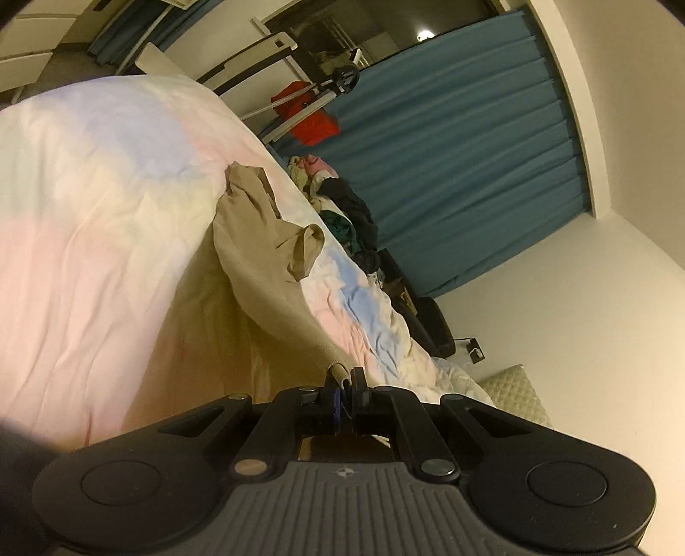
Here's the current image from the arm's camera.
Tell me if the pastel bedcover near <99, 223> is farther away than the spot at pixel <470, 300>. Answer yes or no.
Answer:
no
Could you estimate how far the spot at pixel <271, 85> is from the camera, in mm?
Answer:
1558 millimetres
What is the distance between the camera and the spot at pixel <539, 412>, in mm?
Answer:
1451 millimetres
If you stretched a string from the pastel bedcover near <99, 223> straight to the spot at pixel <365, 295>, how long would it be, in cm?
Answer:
83.5 centimetres
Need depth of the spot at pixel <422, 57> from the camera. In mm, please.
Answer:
1433 millimetres
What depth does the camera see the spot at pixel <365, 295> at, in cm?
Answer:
102.8 centimetres
